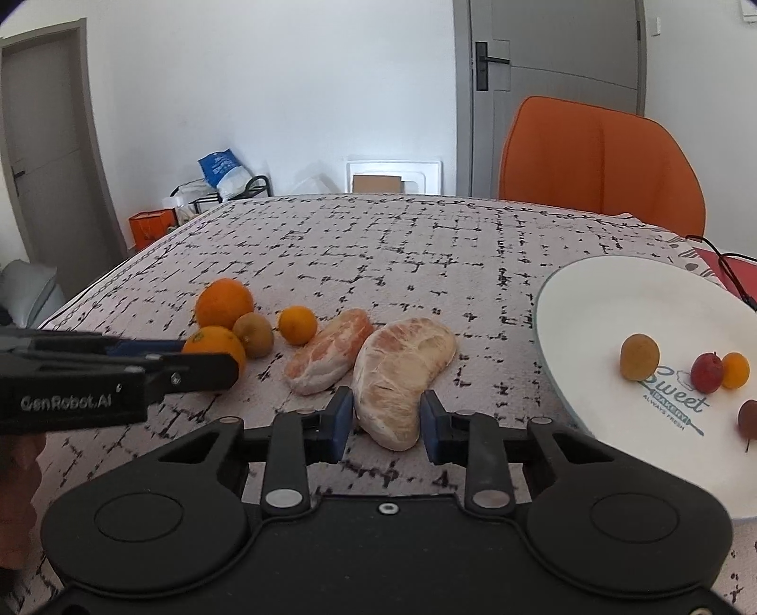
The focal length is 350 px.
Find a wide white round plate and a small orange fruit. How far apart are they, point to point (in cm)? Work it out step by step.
Wide white round plate: pixel (592, 304), depth ≈ 19.8 cm
Small orange fruit: pixel (298, 323), depth ≈ 20.7 cm
Difference in the image plane ≈ 18.4 cm
Depth difference = 20.7 - 19.8 = 0.9 cm
Total distance = sqrt(difference in the image plane^2 + depth difference^2) = sqrt(18.4^2 + 0.9^2) = 18.4 cm
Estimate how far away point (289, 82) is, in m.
1.45
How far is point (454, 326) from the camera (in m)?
0.22
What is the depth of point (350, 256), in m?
0.30
